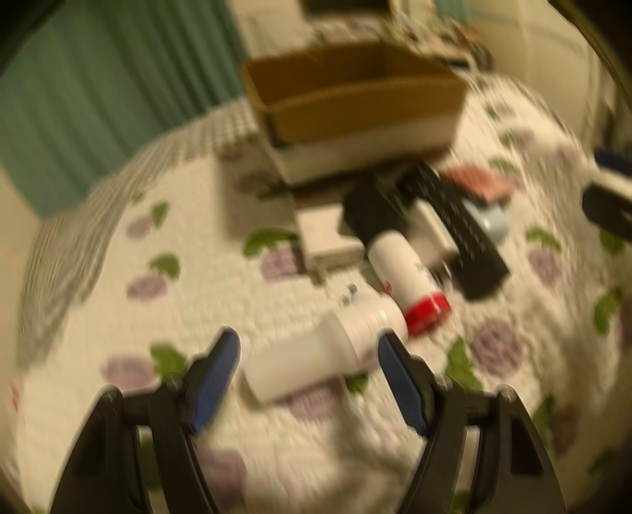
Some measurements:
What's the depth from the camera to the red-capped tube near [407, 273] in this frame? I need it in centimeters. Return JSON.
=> {"answer_cm": 14.6}
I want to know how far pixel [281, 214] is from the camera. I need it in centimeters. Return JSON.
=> {"answer_cm": 23.7}
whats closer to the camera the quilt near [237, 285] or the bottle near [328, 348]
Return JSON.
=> {"answer": "bottle"}
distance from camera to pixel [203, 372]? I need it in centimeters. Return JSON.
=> {"answer_cm": 8.3}
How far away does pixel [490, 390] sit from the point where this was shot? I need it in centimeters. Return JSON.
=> {"answer_cm": 11.7}
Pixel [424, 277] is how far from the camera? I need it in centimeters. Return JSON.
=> {"answer_cm": 14.2}
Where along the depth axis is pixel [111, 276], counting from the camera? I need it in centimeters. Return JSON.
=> {"answer_cm": 21.7}
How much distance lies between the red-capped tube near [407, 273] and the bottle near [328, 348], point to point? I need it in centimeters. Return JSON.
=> {"answer_cm": 7.0}
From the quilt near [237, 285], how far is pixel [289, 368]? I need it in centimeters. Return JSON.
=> {"answer_cm": 10.4}
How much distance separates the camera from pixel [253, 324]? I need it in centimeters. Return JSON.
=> {"answer_cm": 18.4}
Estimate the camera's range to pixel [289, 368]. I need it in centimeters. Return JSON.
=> {"answer_cm": 12.5}
